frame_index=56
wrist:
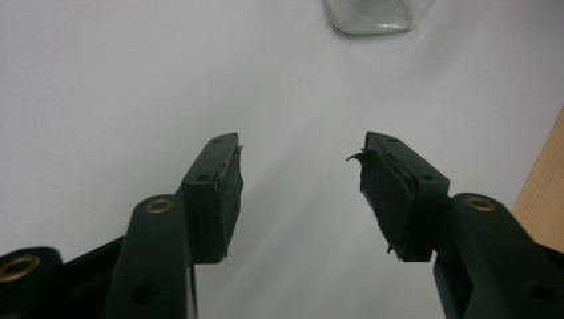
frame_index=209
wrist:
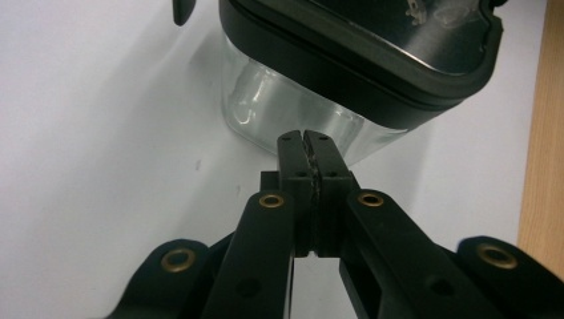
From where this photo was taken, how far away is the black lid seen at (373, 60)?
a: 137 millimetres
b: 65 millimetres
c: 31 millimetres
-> b
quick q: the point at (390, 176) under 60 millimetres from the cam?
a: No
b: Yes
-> a
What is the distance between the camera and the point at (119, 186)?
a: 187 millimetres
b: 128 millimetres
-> b
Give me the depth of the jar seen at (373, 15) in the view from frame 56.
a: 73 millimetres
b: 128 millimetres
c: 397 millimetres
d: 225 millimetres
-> d
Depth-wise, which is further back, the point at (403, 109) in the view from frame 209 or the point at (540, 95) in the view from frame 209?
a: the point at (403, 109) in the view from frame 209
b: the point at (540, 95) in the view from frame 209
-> b
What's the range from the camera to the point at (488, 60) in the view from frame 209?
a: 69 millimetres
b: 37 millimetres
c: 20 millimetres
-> a
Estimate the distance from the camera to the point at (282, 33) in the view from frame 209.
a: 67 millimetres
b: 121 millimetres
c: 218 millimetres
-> a
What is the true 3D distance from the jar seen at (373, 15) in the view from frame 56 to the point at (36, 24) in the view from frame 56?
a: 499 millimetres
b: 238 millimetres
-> b
